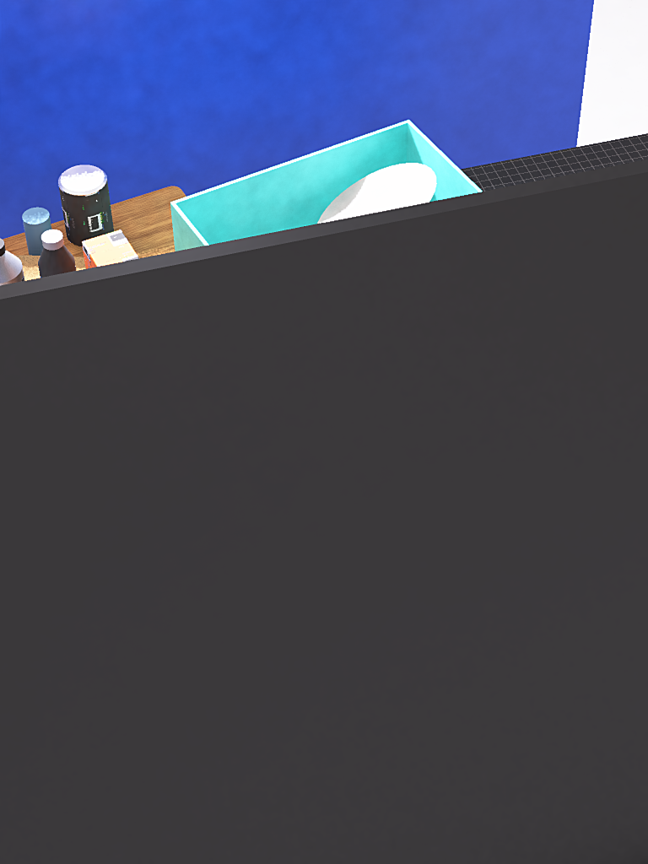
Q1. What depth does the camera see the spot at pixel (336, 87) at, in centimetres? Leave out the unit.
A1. 291

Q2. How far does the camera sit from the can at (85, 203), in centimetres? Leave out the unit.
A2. 250

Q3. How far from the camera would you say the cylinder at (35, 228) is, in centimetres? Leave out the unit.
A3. 250

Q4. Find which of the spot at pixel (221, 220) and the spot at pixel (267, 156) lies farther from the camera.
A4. spot at pixel (267, 156)

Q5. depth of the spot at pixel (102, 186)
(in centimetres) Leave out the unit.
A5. 250

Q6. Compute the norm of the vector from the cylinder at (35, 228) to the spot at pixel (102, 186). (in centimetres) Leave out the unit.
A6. 12

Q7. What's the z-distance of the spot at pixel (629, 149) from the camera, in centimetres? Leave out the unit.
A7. 273

